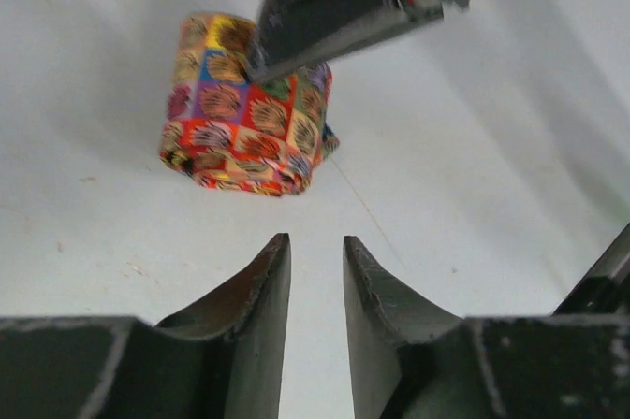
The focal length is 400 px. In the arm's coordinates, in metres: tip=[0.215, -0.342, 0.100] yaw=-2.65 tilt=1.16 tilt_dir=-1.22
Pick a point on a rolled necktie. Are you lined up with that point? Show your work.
Rolled necktie: pixel (241, 110)
Going straight down, the gripper lands at: (266, 264)
Offset right in the image ≈ -0.025 m
Offset up in the image ≈ 0.064 m
Image right, in the arm's axes = (cos(yaw), sin(yaw)) = (cos(-2.65), sin(-2.65)) = (-0.882, -0.472)
Image up, in the arm's axes = (-sin(yaw), cos(yaw)) = (0.472, -0.882)
Move = offset right · image right + offset up · image up = -0.025 · (-0.882, -0.472) + 0.064 · (0.472, -0.882) = (0.052, -0.045) m
New position = tip + move = (0.215, -0.342) + (0.052, -0.045) = (0.267, -0.387) m
Distance to move = √(0.052² + (-0.045)²) = 0.069 m
Lined up (within 0.02 m)? 0.069 ≥ 0.02, so no
